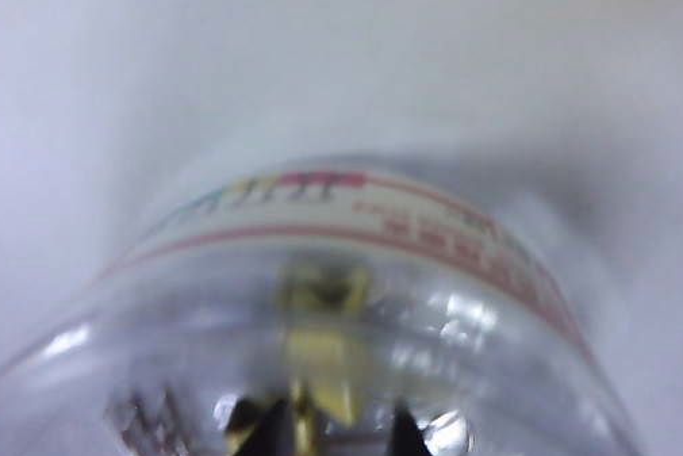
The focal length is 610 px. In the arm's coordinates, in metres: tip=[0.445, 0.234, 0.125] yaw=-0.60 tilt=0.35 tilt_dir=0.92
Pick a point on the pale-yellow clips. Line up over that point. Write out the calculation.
Pale-yellow clips: pixel (317, 367)
Where the gripper would land: (356, 338)
Gap right in the image ≈ -0.008 m
Gap up in the image ≈ -0.006 m
Image right, in the arm's axes = (cos(yaw), sin(yaw)) = (cos(-0.60), sin(-0.60)) = (0.825, -0.565)
Image up, in the arm's axes = (-sin(yaw), cos(yaw)) = (0.565, 0.825)
Move = gap right × image right + gap up × image up = -0.008 × (0.825, -0.565) + (-0.006) × (0.565, 0.825) = (-0.010, 0.000) m
New position = tip + move = (0.445, 0.234) + (-0.010, 0.000) = (0.435, 0.234) m
Distance to move = √((-0.010)² + 0.000²) = 0.010 m
Lined up to begin with (within 0.02 m)? 0.010 < 0.02, so yes
